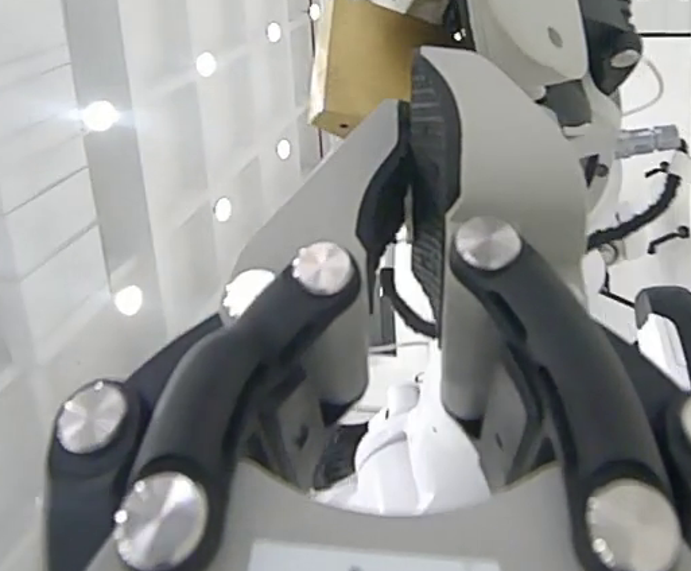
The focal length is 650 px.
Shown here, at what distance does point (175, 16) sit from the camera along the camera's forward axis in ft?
17.408

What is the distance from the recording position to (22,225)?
421.5 centimetres

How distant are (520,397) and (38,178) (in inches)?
184.44

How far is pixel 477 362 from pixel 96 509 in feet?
0.177

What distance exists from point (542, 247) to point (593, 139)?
0.118 m

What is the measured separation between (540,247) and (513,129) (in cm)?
2.1

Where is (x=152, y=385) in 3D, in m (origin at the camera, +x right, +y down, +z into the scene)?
(-0.025, 0.013, 0.094)

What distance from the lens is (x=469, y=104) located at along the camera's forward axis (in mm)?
111

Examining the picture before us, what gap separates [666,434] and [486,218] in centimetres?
3.7

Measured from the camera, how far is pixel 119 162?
509.0 cm

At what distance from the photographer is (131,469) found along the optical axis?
0.278 feet

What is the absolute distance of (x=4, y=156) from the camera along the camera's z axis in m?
3.952

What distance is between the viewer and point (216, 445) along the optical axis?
0.080 meters

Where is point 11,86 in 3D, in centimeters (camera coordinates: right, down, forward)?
(-204.1, -118.0, 388.3)

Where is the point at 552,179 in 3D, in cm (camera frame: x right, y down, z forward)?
(3.6, -1.7, 10.5)

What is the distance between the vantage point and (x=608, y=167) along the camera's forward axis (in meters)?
0.218

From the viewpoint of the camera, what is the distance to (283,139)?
741.2 centimetres

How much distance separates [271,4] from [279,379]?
7293 mm
